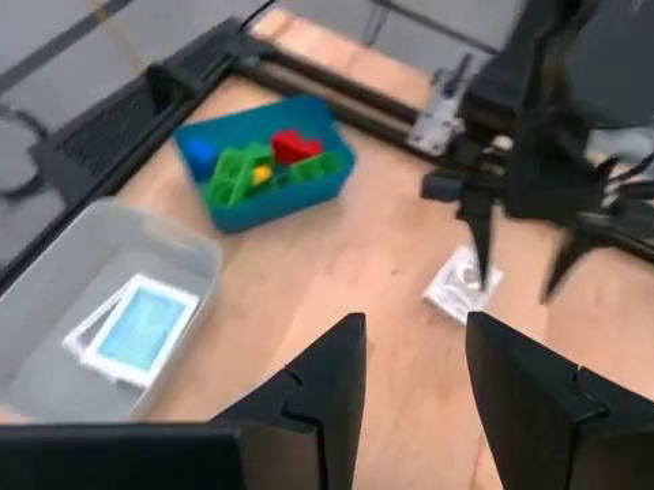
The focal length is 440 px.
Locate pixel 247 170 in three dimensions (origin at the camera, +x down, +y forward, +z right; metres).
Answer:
(-0.082, 0.499, -0.086)

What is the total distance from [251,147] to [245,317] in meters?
0.216

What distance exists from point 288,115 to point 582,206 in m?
0.394

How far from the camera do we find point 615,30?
0.217m

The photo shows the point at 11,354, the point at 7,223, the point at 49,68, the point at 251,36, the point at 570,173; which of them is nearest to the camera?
the point at 570,173

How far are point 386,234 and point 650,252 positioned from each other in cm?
38.8

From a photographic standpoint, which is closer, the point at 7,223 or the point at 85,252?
the point at 85,252

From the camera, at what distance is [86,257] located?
0.461 metres

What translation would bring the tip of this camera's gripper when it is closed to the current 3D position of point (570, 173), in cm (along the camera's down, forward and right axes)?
(-6.8, 17.0, 14.0)

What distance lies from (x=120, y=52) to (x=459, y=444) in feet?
6.474

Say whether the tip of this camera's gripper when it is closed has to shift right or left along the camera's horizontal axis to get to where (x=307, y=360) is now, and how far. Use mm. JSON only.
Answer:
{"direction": "left", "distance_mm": 25}

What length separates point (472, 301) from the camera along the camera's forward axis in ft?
1.683

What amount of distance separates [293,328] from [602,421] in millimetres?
443

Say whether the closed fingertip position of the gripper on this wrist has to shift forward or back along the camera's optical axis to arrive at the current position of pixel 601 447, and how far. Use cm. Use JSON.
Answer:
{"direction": "back", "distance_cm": 5.8}

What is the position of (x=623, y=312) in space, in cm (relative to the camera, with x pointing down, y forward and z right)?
(8.9, 54.2, 39.1)

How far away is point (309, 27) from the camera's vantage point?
2.429ft

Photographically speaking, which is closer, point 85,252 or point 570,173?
point 570,173

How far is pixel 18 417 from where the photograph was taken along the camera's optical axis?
381 mm

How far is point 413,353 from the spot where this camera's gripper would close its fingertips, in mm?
397

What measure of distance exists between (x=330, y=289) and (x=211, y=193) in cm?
16.8

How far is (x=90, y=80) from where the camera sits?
176.4cm

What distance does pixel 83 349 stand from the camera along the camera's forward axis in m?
0.429

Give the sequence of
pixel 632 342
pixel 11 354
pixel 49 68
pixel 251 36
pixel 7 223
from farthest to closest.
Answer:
pixel 49 68 → pixel 7 223 → pixel 251 36 → pixel 632 342 → pixel 11 354

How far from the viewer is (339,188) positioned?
0.561m

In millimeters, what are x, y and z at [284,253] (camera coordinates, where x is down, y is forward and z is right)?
(11, 529, -49)

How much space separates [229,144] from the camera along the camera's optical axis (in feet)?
1.850
